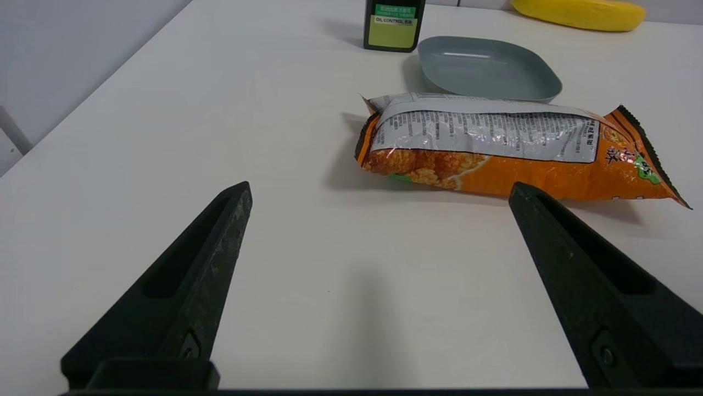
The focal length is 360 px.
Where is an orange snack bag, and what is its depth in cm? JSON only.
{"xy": [511, 148], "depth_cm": 22.6}
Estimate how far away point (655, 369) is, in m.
0.063
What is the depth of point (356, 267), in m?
0.207
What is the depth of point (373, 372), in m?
0.166
